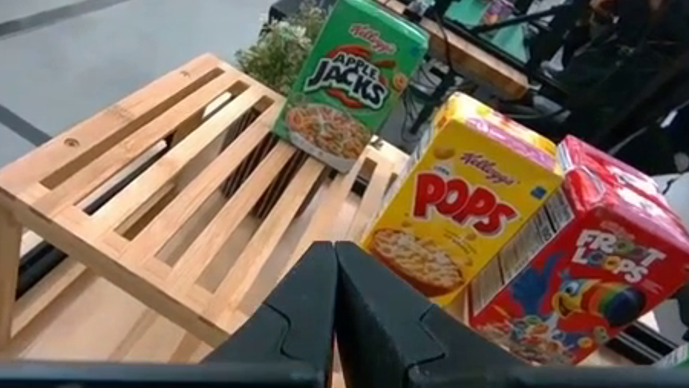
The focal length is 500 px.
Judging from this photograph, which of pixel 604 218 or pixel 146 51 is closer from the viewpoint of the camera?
pixel 604 218

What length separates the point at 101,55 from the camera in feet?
6.828

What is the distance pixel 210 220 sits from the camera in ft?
1.067

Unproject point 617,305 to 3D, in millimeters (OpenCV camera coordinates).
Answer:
(160, 66, 312)

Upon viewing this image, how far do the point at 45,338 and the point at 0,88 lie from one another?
1730mm

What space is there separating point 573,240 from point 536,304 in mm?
51

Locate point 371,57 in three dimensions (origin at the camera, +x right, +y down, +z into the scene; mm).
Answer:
(19, -100, 363)

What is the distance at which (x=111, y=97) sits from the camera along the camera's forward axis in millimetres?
1912

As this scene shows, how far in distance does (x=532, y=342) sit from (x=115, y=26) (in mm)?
2488

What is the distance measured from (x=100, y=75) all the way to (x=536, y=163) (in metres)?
2.090

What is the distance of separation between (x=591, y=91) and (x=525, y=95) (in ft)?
0.582

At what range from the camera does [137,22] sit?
241.5 centimetres

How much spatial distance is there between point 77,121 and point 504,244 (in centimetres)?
180.7

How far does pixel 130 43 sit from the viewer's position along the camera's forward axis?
7.364 feet

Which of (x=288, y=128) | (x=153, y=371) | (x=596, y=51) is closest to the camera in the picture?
(x=153, y=371)

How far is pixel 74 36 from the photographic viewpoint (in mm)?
2090

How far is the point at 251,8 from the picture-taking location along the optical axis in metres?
3.201

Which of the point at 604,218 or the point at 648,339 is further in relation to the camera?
the point at 648,339

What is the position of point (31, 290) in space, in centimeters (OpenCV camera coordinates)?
(-25.2, 7.8, 37.5)

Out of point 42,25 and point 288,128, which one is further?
point 42,25

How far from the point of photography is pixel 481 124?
0.286m

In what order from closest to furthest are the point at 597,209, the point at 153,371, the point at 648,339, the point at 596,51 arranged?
the point at 153,371 < the point at 597,209 < the point at 648,339 < the point at 596,51

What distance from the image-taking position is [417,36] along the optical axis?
14.07 inches
